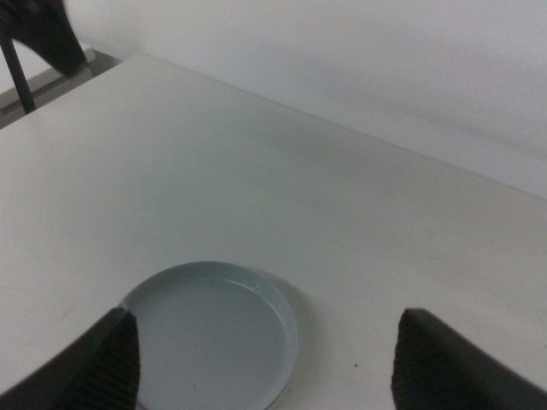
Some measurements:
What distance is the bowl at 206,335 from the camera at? 49.9 cm
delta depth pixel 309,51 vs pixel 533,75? 14.1 cm
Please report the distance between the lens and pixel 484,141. 66.2 cm
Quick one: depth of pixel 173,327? 50.4 cm
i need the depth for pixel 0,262 57.1 cm
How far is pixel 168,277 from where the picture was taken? 53.2 cm
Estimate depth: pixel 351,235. 60.9 cm
